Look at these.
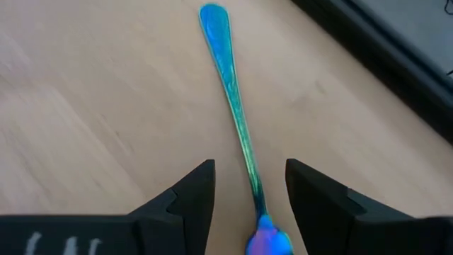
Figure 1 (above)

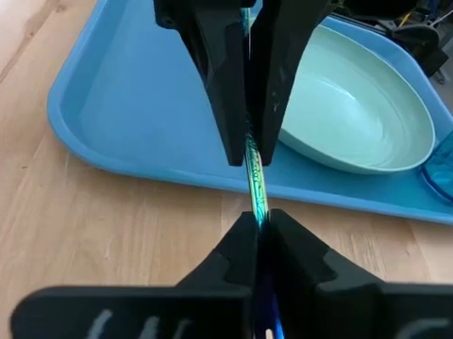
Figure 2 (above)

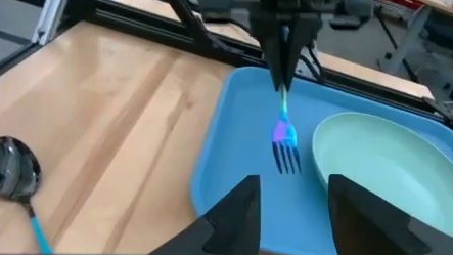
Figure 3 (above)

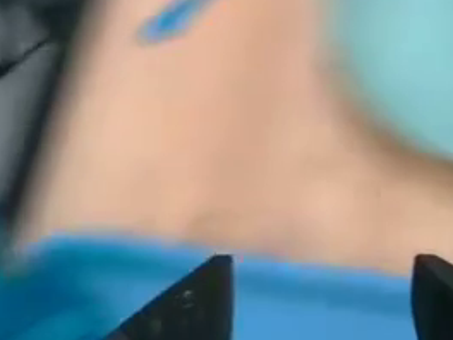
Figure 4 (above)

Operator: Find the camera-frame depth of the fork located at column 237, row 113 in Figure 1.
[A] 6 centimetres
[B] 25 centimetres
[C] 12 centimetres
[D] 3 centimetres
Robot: [C] 12 centimetres
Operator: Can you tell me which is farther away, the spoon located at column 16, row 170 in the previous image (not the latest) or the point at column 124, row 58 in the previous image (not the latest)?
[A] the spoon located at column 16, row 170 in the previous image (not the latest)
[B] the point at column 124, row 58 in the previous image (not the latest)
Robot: [B] the point at column 124, row 58 in the previous image (not the latest)
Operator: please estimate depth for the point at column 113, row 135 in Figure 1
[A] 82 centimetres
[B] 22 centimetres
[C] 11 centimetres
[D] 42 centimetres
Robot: [C] 11 centimetres
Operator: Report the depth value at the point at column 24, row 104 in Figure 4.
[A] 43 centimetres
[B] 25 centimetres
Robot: [A] 43 centimetres
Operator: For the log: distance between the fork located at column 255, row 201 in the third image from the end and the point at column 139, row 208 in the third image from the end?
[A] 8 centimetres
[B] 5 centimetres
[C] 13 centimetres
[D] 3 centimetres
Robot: [C] 13 centimetres
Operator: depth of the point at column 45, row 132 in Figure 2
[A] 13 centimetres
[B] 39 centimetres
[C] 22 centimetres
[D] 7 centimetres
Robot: [C] 22 centimetres
